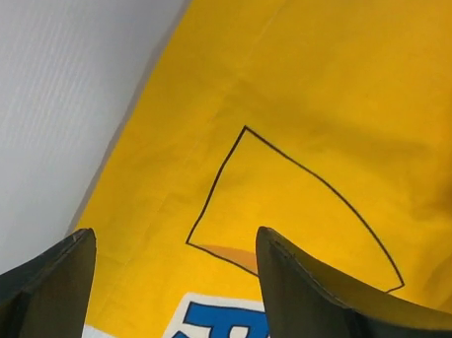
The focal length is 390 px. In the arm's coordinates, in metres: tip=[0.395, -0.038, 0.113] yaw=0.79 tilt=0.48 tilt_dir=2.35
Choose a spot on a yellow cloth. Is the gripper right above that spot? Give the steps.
Yellow cloth: at (310, 106)
Going straight down, the gripper lands at: (175, 162)
Offset right in the picture ≈ 0.077 m
Offset up in the picture ≈ 0.034 m
Picture right, in the arm's axes = (cos(yaw), sin(yaw)) = (cos(0.79), sin(0.79)) = (0.704, 0.710)
Picture up, in the arm's axes = (-sin(yaw), cos(yaw)) = (-0.710, 0.704)
Move = offset right · picture right + offset up · picture up = 0.077 · (0.704, 0.710) + 0.034 · (-0.710, 0.704) = (0.030, 0.079) m
New position = tip + move = (0.395, -0.038) + (0.030, 0.079) = (0.425, 0.041) m
Distance to move = √(0.030² + 0.079²) = 0.085 m
Lined up (within 0.02 m)? 0.085 ≥ 0.02, so no
